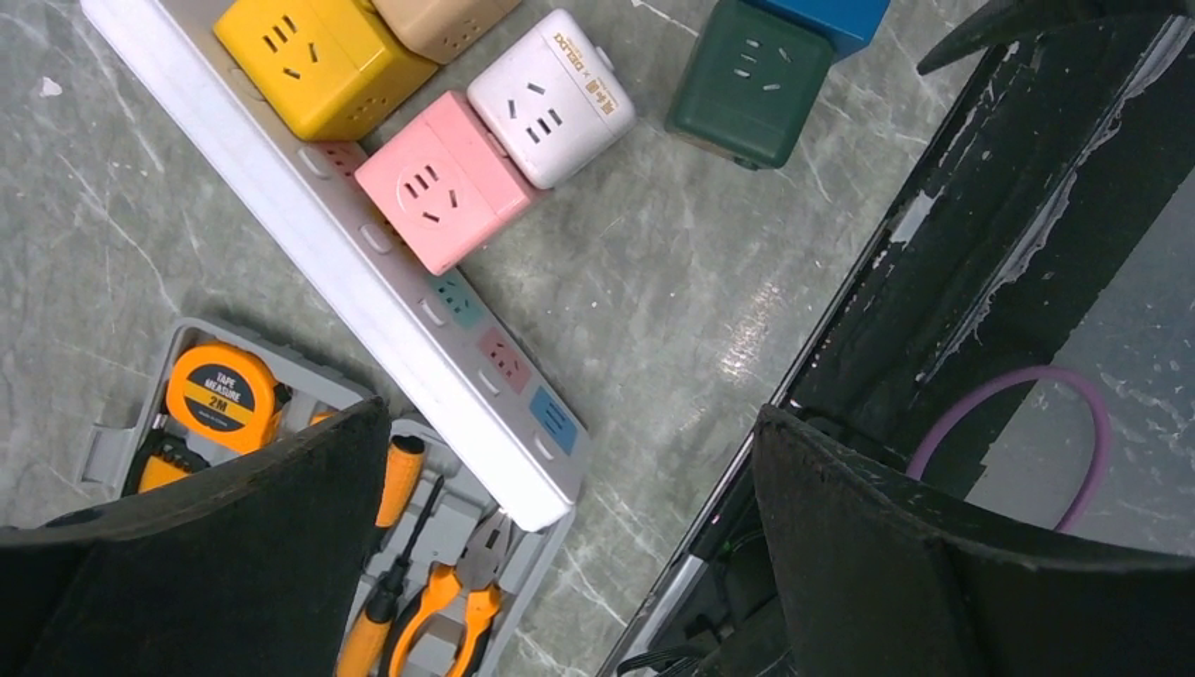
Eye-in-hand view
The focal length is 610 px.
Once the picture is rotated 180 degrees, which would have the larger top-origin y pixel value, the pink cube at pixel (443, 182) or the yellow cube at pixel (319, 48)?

the yellow cube

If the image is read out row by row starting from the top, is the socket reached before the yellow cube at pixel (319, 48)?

no

